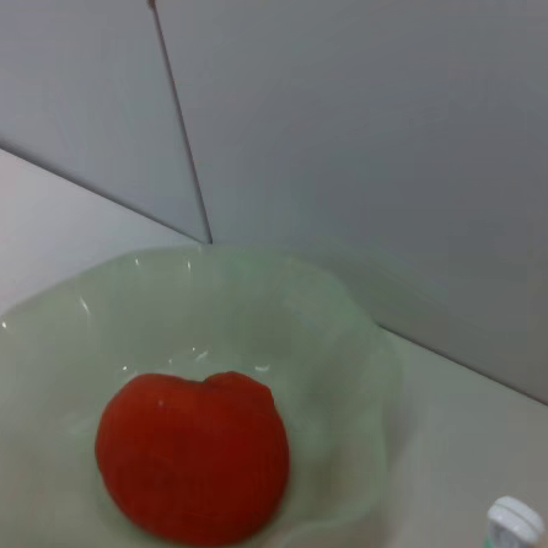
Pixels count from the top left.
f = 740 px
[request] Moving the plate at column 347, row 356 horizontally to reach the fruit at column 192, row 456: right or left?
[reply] left
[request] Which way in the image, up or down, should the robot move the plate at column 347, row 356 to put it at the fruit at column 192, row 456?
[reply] down
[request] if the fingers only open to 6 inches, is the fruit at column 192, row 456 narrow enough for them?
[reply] yes
